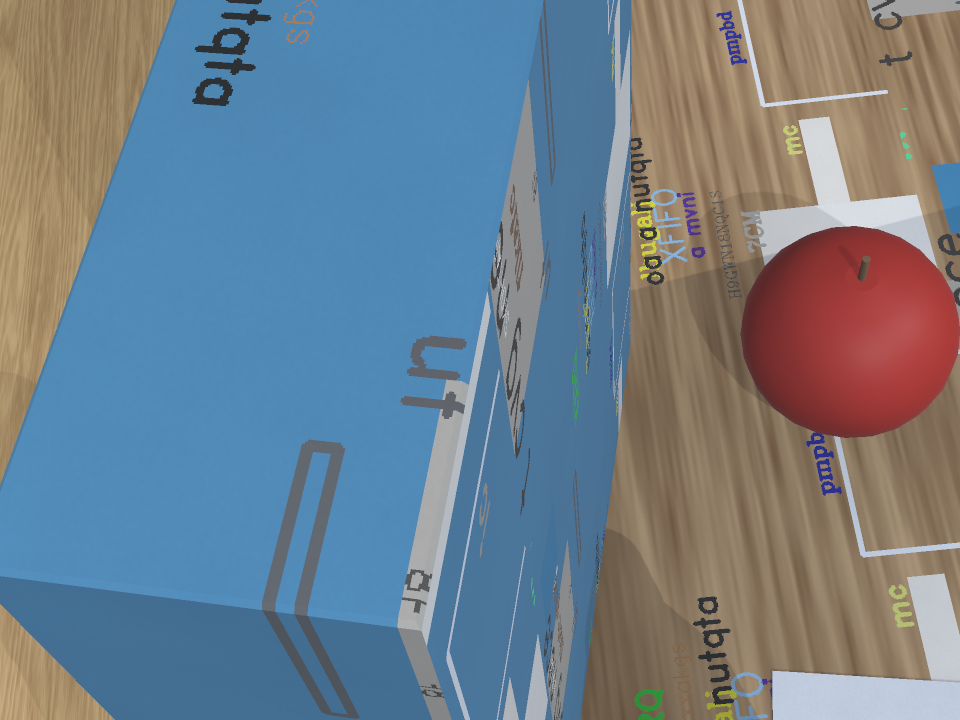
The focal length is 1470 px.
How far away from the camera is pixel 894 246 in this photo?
464 millimetres

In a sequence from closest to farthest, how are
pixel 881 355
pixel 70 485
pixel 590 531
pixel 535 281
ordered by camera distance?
1. pixel 70 485
2. pixel 535 281
3. pixel 590 531
4. pixel 881 355

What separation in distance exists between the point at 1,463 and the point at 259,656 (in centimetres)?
117.3

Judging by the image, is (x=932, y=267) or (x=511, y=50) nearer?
(x=511, y=50)

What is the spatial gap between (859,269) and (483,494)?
0.920ft

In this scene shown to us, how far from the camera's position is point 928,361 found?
45.3cm

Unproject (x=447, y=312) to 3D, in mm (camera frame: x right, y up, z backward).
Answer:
(-4, 6, -189)

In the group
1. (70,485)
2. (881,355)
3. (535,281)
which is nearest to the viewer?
(70,485)

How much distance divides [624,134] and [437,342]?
0.22m

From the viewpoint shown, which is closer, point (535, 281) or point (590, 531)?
point (535, 281)

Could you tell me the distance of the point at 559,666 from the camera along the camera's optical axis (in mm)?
359

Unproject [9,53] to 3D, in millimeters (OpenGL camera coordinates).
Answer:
(-494, 322, -1544)

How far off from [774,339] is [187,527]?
31.4 centimetres

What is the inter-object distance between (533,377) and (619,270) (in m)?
0.19

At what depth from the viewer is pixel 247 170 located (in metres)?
0.20

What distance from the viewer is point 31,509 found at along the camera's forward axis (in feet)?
0.59

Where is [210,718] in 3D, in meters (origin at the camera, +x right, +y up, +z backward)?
(-0.040, -0.053, -0.217)

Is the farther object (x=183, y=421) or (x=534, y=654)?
(x=534, y=654)

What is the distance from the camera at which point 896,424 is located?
1.535 ft

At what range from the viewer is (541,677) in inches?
12.45

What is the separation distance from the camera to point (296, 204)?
200 millimetres

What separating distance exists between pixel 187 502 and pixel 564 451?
5.88 inches

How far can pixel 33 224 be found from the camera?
4.672ft
